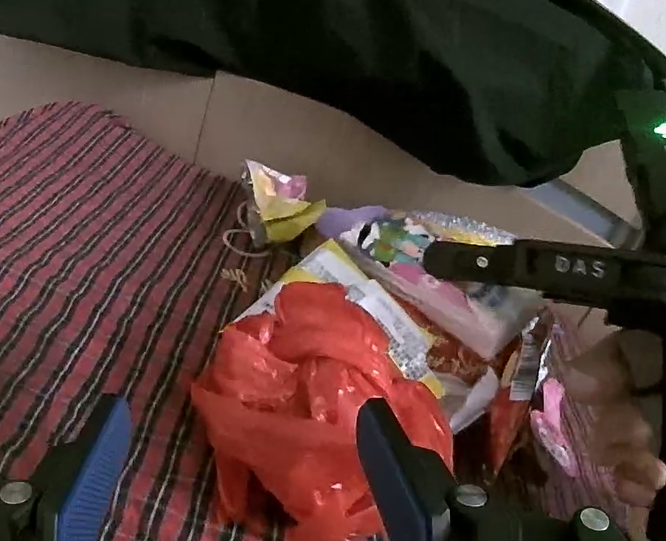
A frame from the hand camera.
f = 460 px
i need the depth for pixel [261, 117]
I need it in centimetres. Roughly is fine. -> 38 cm
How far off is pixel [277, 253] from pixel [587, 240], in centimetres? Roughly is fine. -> 31 cm
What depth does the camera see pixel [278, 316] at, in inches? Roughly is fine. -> 7 in
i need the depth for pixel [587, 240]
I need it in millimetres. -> 407 mm
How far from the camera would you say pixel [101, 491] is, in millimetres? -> 80 mm
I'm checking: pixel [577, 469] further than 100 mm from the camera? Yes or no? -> yes
